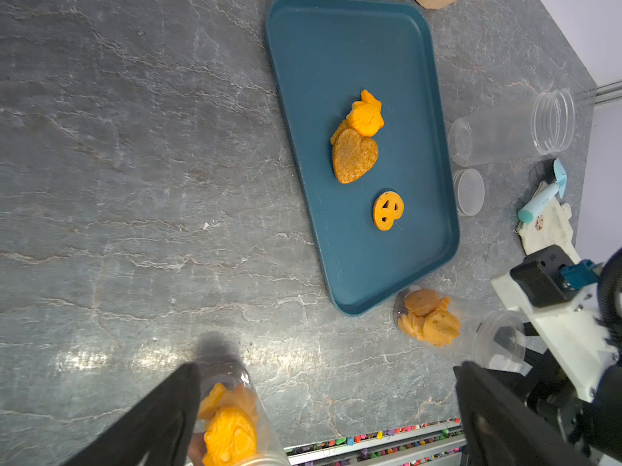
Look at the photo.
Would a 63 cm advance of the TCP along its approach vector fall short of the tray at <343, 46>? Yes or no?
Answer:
no
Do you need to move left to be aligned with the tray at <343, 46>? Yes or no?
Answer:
no
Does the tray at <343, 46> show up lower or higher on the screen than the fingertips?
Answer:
higher
